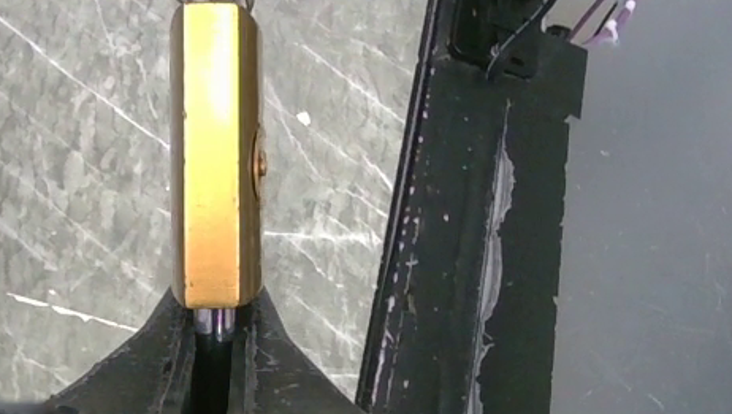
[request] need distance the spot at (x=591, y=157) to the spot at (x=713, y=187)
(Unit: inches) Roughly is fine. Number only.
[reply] 4
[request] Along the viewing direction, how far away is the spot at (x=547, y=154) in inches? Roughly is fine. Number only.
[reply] 21
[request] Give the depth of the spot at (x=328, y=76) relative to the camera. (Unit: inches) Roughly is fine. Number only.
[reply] 19
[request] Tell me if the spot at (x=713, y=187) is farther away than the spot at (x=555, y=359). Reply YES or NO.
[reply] YES.
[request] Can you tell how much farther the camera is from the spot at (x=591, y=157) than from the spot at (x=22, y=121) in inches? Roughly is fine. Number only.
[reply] 5
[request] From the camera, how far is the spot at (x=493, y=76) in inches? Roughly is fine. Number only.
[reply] 21
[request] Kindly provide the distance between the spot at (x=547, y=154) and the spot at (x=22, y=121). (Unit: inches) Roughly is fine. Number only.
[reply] 15
